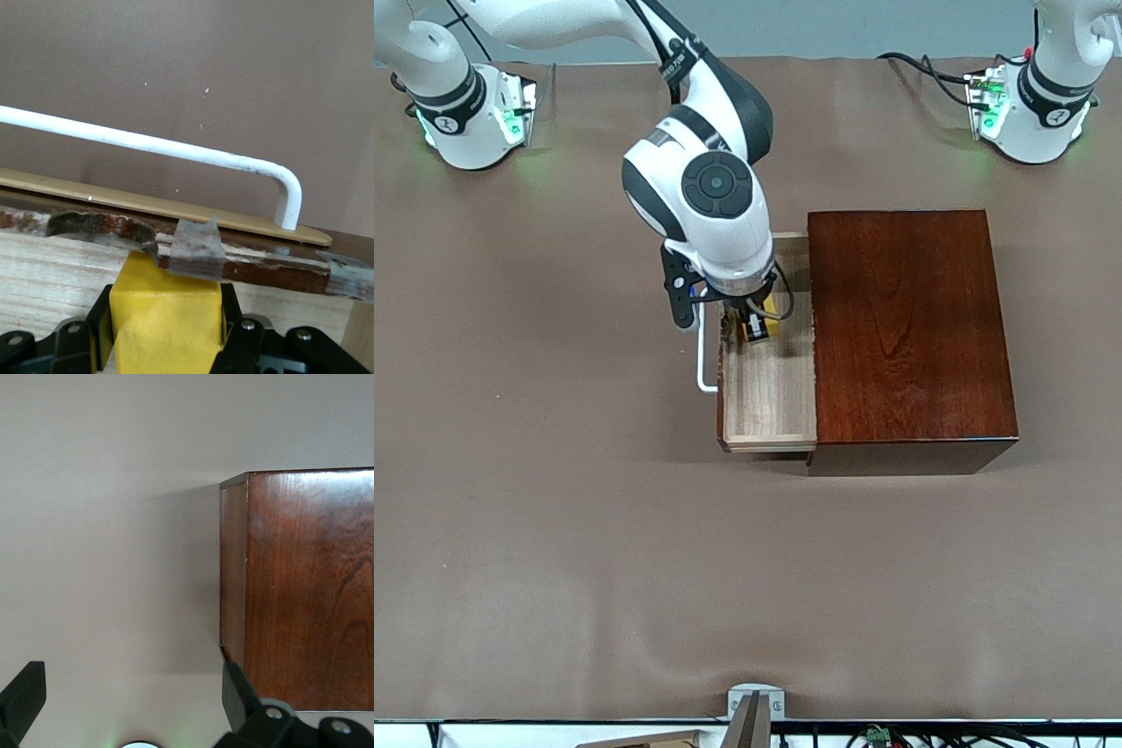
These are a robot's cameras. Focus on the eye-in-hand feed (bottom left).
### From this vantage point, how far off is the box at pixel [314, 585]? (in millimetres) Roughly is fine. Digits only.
402

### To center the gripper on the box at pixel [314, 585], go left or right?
right

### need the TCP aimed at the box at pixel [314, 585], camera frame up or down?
up

